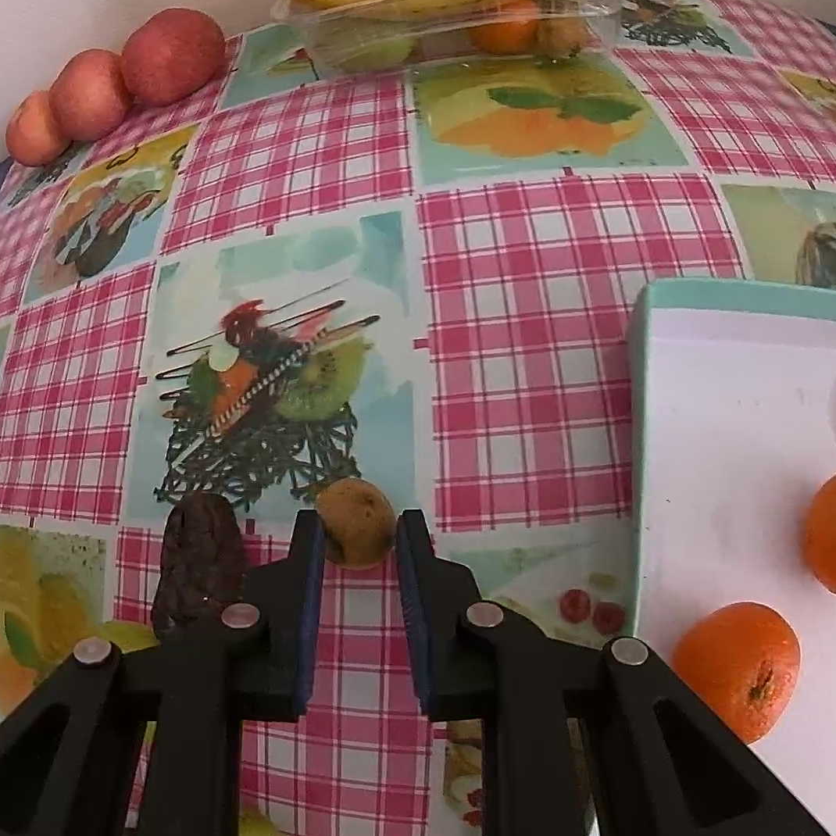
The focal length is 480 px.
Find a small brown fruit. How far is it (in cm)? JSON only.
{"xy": [358, 519], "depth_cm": 12.4}
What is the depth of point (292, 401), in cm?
16.8
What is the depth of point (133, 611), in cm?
15.8
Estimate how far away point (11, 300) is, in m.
0.257
